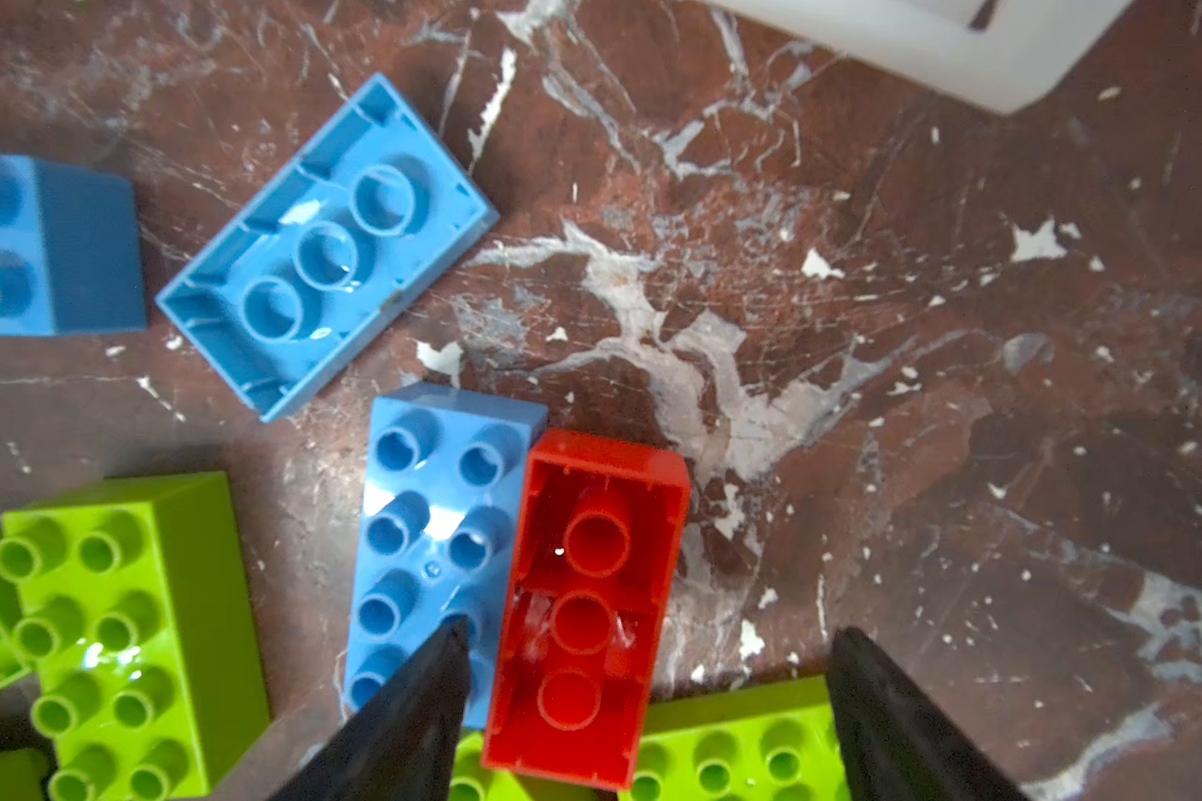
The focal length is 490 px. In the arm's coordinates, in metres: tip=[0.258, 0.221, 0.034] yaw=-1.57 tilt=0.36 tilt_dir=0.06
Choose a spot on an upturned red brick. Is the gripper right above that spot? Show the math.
Upturned red brick: at (590, 593)
Going straight down, the gripper lands at: (637, 635)
Gap right in the picture ~ -0.009 m
Gap up in the picture ~ 0.008 m
Picture right, in the arm's axes = (cos(yaw), sin(yaw)) = (cos(-1.57), sin(-1.57)) = (0.001, -1.000)
Picture up, in the arm's axes = (-sin(yaw), cos(yaw)) = (1.000, 0.001)
Move = gap right * picture right + gap up * picture up = -0.009 * (0.001, -1.000) + 0.008 * (1.000, 0.001) = (0.008, 0.009) m
New position = tip + move = (0.258, 0.221) + (0.008, 0.009) = (0.266, 0.230) m
Length of the move = sqrt(0.008**2 + 0.009**2) = 0.012 m
Lined up (within 0.02 m)? 0.012 < 0.02, so yes
